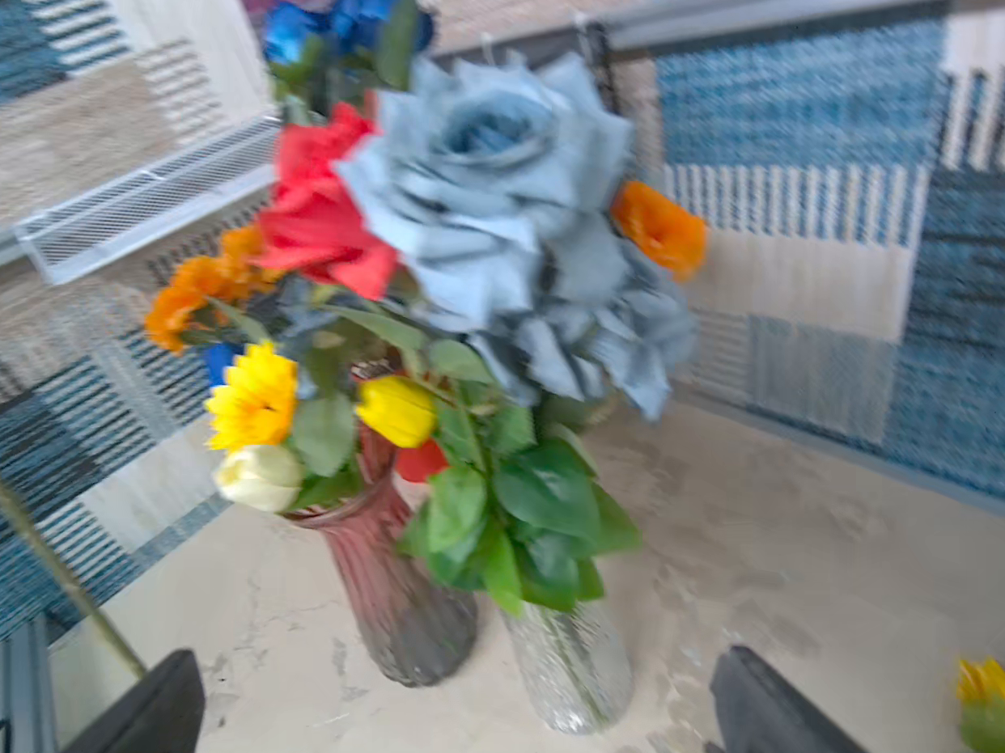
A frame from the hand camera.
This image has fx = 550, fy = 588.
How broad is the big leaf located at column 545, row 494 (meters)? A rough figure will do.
The big leaf located at column 545, row 494: about 0.04 m.

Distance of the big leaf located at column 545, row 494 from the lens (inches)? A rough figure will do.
Approximately 11 in.

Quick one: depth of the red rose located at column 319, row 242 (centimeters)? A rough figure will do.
That's 20 cm.

